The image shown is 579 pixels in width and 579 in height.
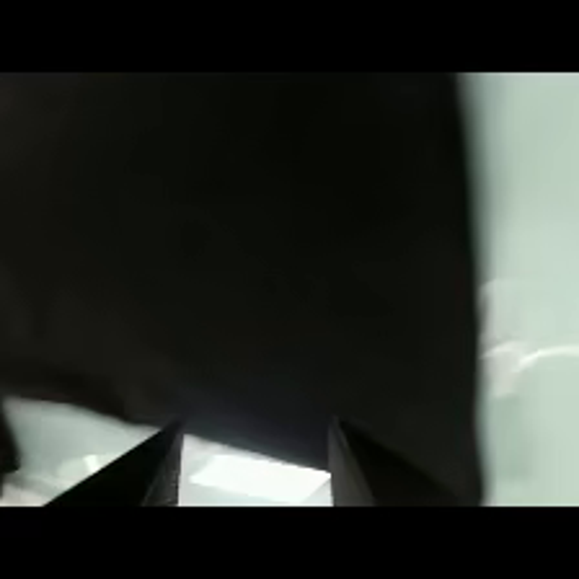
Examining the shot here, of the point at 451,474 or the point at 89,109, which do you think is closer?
the point at 451,474

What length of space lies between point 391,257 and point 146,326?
0.152m

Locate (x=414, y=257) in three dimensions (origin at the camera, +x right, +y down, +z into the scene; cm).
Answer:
(6.2, -2.5, 22.3)

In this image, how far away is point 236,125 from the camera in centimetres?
25.2

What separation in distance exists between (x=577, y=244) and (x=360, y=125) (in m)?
0.086

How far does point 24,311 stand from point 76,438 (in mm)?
96

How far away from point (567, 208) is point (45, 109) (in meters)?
0.262

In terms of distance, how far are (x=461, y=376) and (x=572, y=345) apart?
40 millimetres

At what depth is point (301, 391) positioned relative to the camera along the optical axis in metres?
0.276

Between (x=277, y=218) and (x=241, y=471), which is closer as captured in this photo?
(x=277, y=218)

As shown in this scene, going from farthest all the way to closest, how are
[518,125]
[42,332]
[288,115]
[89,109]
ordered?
1. [42,332]
2. [89,109]
3. [288,115]
4. [518,125]

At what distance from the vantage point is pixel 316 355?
0.264 m

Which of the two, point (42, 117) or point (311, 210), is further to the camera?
point (42, 117)

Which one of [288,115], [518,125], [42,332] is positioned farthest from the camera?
[42,332]

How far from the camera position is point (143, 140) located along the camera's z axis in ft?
0.934

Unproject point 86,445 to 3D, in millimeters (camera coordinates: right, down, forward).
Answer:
(-114, 85, 412)

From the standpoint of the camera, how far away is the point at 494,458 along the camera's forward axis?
228 mm

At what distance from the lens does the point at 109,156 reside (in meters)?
0.302

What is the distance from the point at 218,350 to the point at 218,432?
1.97 inches

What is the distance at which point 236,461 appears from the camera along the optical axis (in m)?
0.320

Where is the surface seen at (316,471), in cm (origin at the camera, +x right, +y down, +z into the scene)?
(3.2, 7.2, 28.6)

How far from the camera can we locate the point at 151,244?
30.4 centimetres

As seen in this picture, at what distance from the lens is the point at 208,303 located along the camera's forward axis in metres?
0.294
